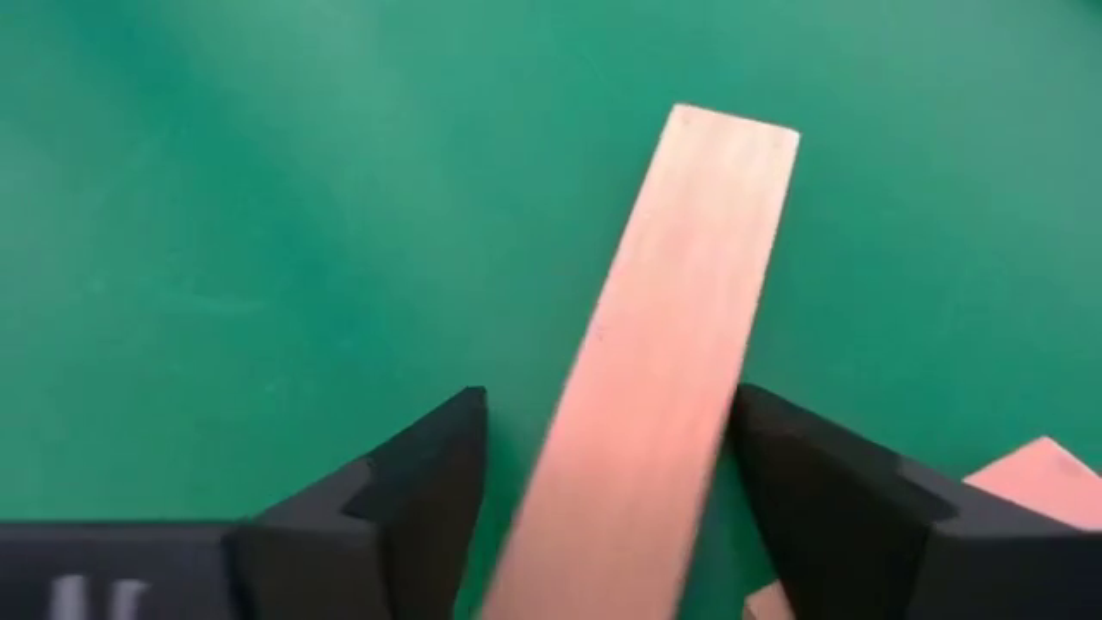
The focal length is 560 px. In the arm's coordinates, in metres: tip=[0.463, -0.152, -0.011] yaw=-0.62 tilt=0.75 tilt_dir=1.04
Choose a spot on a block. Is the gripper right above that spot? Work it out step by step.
Block: pixel (663, 364)
Where the gripper would land: (607, 407)
Error right in the image ≈ 0.009 m
Error up in the image ≈ 0.001 m
Image right, in the arm's axes = (cos(yaw), sin(yaw)) = (cos(-0.62), sin(-0.62)) = (0.814, -0.581)
Image up, in the arm's axes = (-sin(yaw), cos(yaw)) = (0.581, 0.814)
Move = error right · image right + error up · image up = 0.009 · (0.814, -0.581) + 0.001 · (0.581, 0.814) = (0.008, -0.004) m
Goal = tip + move = (0.463, -0.152) + (0.008, -0.004) = (0.471, -0.156) m
Distance to move = √(0.008² + (-0.004)²) = 0.009 m
Lined up (within 0.02 m)? 0.009 < 0.02, so yes
